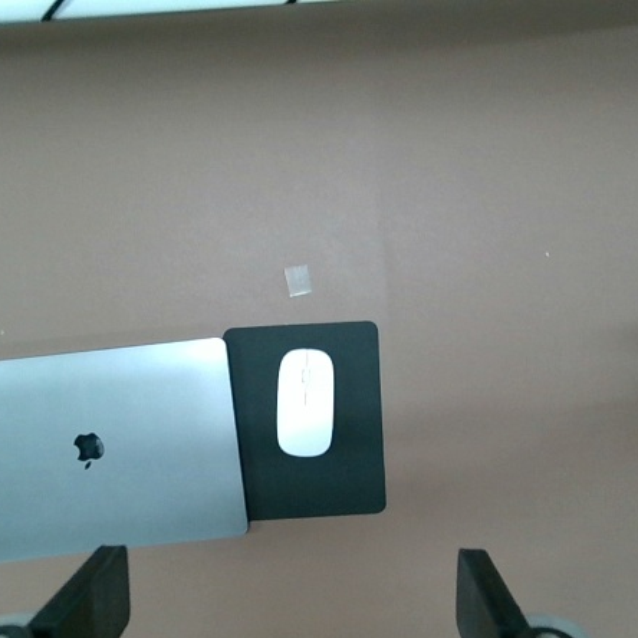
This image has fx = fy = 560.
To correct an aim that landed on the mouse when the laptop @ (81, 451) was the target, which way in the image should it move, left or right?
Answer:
Left.
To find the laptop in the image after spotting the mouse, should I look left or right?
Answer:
Left.
